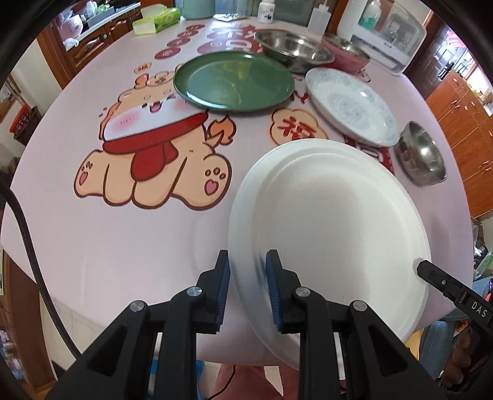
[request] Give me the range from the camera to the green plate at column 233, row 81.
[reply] I'd say 23.7 cm.
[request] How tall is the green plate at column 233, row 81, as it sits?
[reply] It's 1.6 cm tall.
